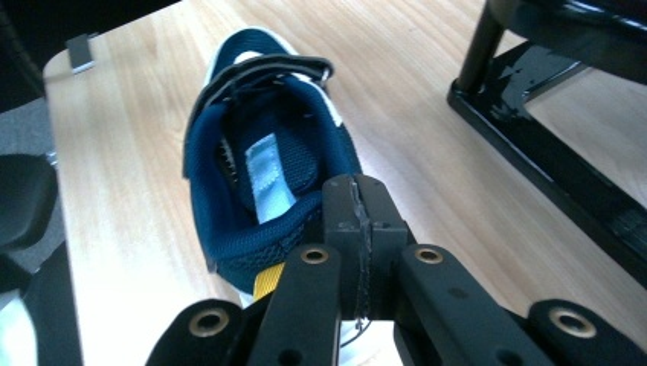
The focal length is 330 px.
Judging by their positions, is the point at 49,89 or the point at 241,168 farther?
the point at 49,89

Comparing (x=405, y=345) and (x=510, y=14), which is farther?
(x=510, y=14)

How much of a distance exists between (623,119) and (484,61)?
10.5 centimetres

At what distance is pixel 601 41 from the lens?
0.395ft

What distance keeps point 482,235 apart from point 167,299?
0.190 metres

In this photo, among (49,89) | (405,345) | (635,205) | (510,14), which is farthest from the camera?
(49,89)

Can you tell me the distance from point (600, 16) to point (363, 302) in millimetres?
133

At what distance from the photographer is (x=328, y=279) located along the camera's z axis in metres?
0.066

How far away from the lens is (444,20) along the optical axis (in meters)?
0.282

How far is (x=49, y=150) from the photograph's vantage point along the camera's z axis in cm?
109.6

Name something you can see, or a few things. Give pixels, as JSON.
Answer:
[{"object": "pale label", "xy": [263, 171]}]

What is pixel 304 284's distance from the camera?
64mm

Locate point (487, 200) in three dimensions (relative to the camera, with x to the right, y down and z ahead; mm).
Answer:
(101, 10, 202)

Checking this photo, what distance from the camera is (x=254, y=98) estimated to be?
7.43 inches

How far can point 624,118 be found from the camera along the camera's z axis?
0.711 ft

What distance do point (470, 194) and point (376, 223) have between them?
0.477ft

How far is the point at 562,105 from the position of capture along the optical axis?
0.744 ft

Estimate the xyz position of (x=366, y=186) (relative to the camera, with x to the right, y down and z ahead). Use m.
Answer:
(0.015, 0.001, 0.109)
